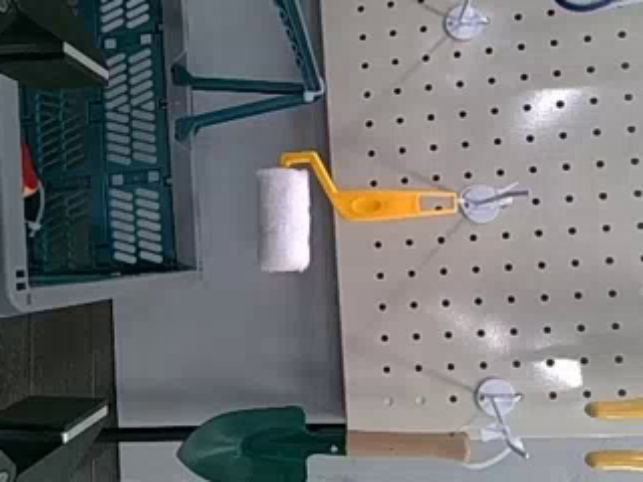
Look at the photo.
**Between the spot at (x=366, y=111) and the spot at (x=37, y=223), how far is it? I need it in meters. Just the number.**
0.310

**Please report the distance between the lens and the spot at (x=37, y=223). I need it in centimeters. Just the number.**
36.5

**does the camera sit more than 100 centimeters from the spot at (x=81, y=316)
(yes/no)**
No

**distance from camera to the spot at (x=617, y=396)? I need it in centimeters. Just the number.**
37.8

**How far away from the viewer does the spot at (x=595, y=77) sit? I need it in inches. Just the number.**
15.5

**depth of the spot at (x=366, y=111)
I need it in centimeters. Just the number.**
41.9

